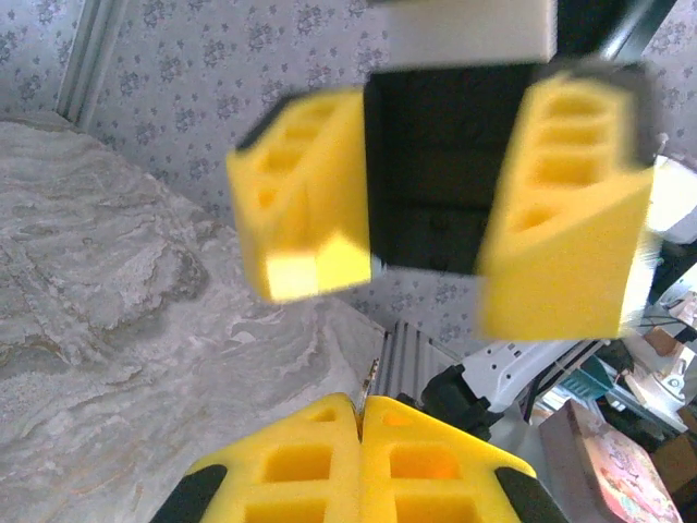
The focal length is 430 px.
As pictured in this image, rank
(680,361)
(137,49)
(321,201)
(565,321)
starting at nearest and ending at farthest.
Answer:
(565,321)
(321,201)
(137,49)
(680,361)

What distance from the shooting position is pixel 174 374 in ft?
1.525

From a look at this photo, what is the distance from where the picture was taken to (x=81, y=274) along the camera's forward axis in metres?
0.498

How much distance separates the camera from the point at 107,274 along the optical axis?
0.520 meters

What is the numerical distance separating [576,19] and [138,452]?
443 millimetres

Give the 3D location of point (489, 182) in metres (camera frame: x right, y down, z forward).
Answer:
(0.043, -0.025, 0.134)

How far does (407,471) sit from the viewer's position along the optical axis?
0.239ft

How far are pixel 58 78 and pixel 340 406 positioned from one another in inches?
34.87

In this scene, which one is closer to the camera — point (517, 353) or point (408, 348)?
point (517, 353)

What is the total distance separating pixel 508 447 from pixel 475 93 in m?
0.722

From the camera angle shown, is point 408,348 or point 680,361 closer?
point 408,348

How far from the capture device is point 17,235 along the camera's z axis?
48.8 centimetres

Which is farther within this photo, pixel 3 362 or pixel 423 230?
pixel 3 362

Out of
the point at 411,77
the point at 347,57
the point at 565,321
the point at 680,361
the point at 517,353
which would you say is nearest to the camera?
the point at 565,321

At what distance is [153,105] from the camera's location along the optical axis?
770 millimetres

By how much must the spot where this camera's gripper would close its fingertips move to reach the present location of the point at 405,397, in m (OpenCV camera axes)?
(0.078, 0.172, 0.563)

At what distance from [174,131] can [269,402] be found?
0.542 meters

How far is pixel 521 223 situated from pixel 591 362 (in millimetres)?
1201

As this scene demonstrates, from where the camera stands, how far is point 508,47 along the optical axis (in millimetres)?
132

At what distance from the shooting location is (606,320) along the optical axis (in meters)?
0.076

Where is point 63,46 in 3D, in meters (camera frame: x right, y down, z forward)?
(-0.482, -0.358, 0.701)

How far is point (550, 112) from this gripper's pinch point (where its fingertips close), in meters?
0.080

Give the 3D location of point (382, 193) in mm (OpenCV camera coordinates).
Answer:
(10, -23, 141)

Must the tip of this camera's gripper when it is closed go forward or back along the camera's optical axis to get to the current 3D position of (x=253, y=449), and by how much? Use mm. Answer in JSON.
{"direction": "back", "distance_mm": 24}

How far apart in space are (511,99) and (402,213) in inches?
1.91

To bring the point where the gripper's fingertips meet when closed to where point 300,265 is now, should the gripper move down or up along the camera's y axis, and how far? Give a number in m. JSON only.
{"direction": "up", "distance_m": 0.034}

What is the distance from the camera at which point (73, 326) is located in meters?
0.441
